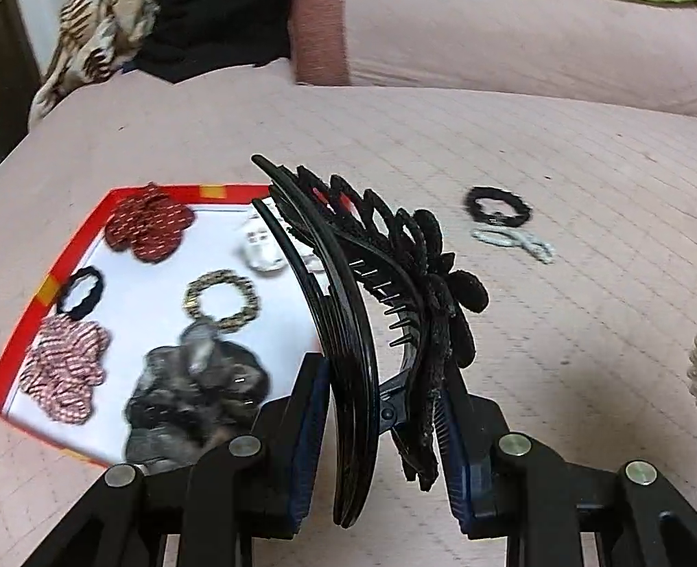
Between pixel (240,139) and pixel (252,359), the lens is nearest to pixel (252,359).
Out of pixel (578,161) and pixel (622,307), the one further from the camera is pixel (578,161).
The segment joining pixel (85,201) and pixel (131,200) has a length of 0.138 m.
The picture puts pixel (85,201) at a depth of 0.439 m.
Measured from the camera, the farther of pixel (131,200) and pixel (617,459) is pixel (131,200).
